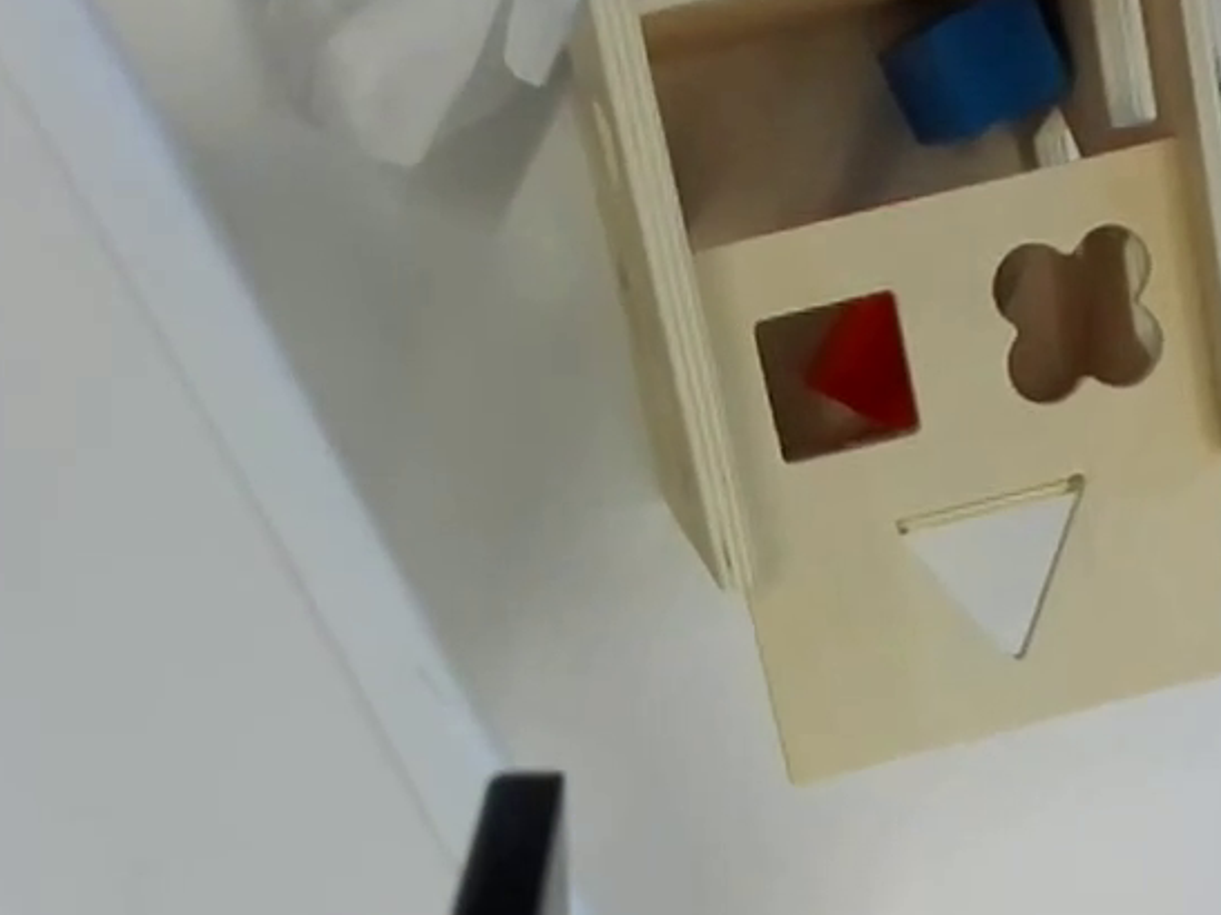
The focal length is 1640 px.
A hand reaching in from which edge of the photo is less likely to knock the lid, right or left?
left
Trimming the picture strip by strip from its top, does the lid survive longer than the blue block at pixel (981,65)?
yes
If the image were displayed upside down on a monitor, which of the blue block at pixel (981,65) or the lid would a viewer see further up the screen?
the lid
